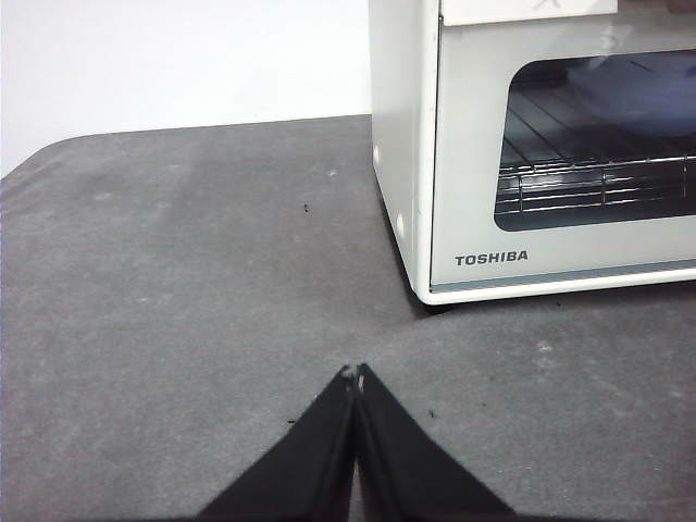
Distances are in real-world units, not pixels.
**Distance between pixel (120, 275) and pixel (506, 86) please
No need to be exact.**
30 centimetres

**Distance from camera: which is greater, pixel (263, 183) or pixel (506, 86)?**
Pixel (263, 183)

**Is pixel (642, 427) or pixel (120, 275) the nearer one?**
Pixel (642, 427)

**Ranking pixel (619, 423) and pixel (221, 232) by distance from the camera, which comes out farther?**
Pixel (221, 232)

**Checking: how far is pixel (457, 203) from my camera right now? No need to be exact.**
26 centimetres

